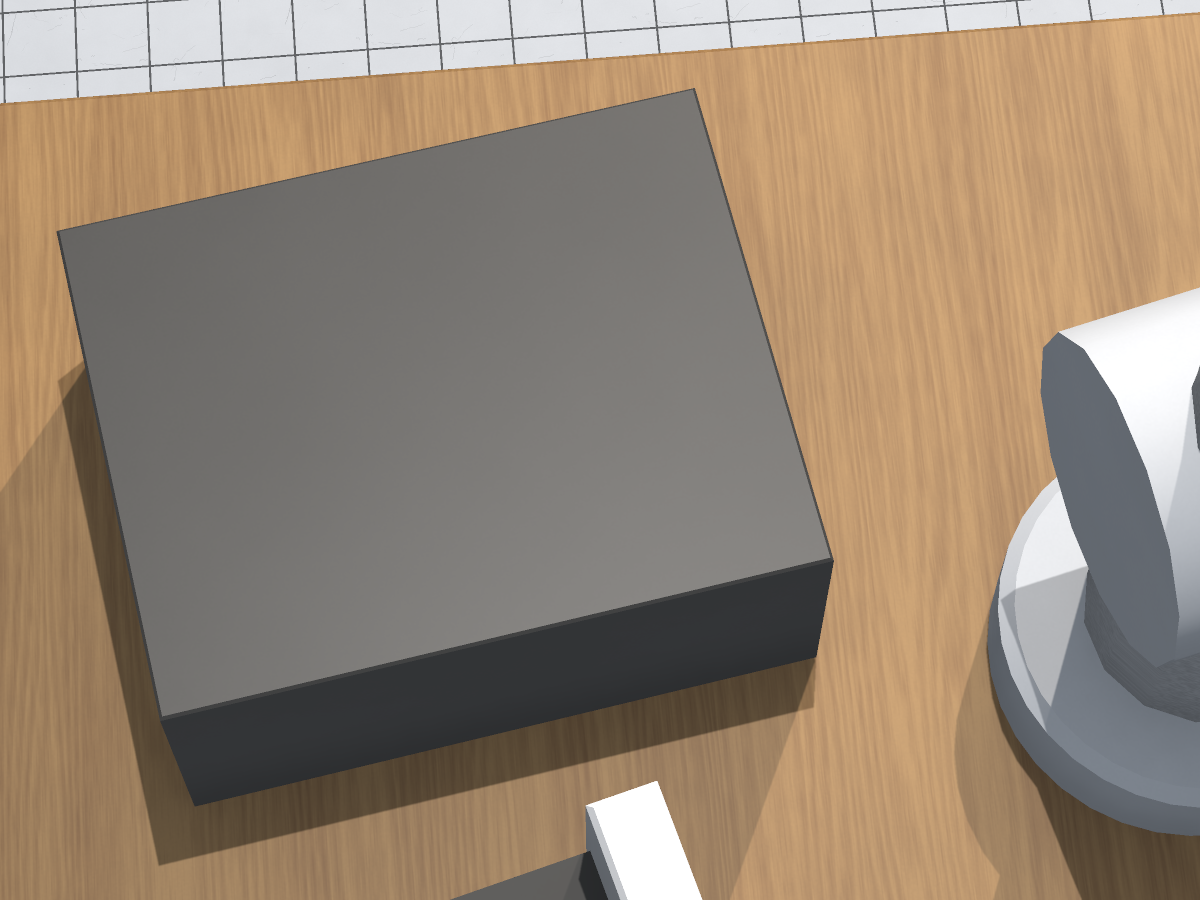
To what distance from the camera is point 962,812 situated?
0.925 meters

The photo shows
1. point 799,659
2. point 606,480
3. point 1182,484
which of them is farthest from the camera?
point 799,659

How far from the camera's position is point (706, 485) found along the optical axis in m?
0.876

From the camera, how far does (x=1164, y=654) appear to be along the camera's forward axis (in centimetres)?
78.8

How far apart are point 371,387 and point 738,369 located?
96 millimetres

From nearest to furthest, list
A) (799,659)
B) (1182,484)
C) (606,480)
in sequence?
(1182,484) → (606,480) → (799,659)

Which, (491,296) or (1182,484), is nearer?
(1182,484)

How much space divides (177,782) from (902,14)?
1.234 metres

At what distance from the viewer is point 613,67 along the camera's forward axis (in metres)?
1.011

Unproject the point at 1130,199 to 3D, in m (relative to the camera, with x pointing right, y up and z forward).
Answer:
(0.155, 0.073, 0.994)

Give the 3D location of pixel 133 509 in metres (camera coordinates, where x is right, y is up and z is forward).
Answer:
(-0.120, -0.015, 0.873)

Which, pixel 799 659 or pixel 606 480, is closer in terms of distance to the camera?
pixel 606 480

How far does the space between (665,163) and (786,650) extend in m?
0.137

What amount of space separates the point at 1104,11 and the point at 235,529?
1.298m

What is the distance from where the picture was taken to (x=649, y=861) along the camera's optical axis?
531 millimetres

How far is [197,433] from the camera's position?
88.1 centimetres

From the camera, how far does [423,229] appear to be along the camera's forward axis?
2.963 ft

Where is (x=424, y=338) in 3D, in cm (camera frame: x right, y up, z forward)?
(-4.6, 2.9, 89.1)

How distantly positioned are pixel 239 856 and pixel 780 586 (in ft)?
0.551

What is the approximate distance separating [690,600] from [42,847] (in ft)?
0.638

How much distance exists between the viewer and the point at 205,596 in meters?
0.865

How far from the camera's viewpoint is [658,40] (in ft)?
6.775
